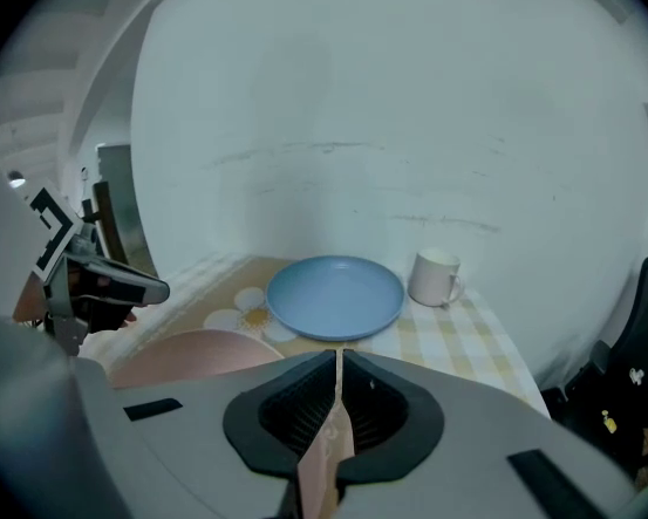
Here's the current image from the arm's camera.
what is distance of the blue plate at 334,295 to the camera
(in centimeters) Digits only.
33.1
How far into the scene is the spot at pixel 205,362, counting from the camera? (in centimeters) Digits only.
17.1
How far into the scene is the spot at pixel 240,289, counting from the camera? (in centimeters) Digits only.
36.0
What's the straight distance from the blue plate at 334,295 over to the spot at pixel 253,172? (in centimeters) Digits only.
37.4
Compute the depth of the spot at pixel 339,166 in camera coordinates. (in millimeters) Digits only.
366
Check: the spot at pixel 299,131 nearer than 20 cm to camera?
Nope.
